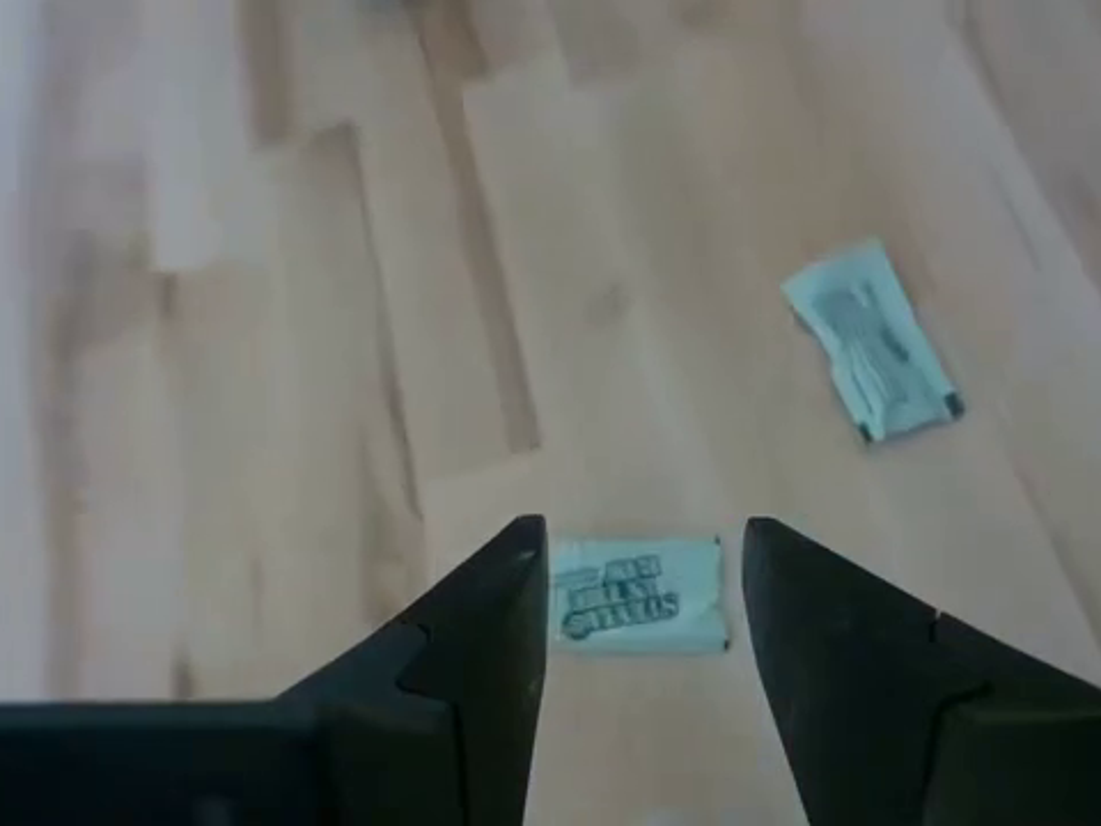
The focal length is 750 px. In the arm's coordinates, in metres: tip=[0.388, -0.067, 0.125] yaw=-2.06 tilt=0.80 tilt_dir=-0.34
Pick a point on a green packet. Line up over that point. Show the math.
Green packet: pixel (636, 586)
Going straight down, the gripper lands at: (678, 653)
Gap right in the image ≈ -0.011 m
Gap up in the image ≈ 0.018 m
Image right, in the arm's axes = (cos(yaw), sin(yaw)) = (cos(-2.06), sin(-2.06)) = (-0.470, -0.883)
Image up, in the arm's axes = (-sin(yaw), cos(yaw)) = (0.883, -0.470)
Move = gap right × image right + gap up × image up = -0.011 × (-0.470, -0.883) + 0.018 × (0.883, -0.470) = (0.021, 0.001) m
Goal = tip + move = (0.388, -0.067) + (0.021, 0.001) = (0.409, -0.066) m
Distance to move = √(0.021² + 0.001²) = 0.021 m
Already lined up (within 0.02 m)? 0.021 ≥ 0.02, so no
